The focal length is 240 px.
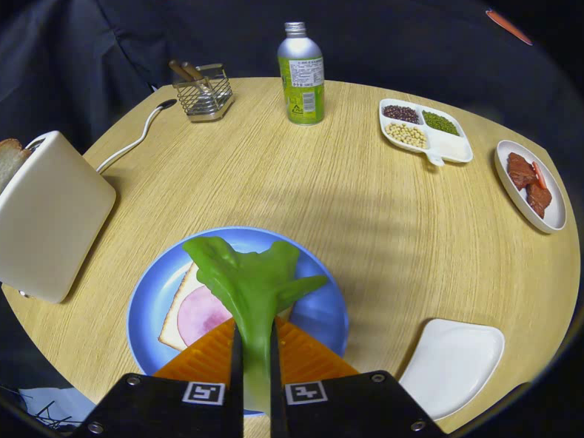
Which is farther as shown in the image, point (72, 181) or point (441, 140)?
point (441, 140)

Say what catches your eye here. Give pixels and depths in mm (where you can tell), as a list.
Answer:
- blue plate [151,301]: 198 mm
- leafy greens [250,291]: 144 mm
- toaster [47,216]
- counter [368,220]: 264 mm
- bread [170,329]: 177 mm

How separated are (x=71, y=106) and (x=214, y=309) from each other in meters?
1.04

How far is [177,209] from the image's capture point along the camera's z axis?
0.960 ft

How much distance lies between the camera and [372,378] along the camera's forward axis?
67 millimetres

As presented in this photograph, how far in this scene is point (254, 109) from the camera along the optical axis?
420mm

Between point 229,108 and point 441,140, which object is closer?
point 441,140

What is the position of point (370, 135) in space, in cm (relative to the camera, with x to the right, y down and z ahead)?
(12.6, -14.9, 34.7)

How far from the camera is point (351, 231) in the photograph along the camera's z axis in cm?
25.8

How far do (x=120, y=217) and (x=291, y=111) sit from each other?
0.32 m

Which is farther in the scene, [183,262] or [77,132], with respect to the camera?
[77,132]

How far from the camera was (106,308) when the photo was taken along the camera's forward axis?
21.2 centimetres

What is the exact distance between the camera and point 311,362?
9.0cm

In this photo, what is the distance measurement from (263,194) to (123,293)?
223 mm

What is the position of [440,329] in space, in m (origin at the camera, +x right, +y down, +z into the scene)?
(0.148, 0.118, 0.178)

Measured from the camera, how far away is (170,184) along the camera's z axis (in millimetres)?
320

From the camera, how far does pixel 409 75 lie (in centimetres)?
43.1

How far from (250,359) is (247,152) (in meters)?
0.32
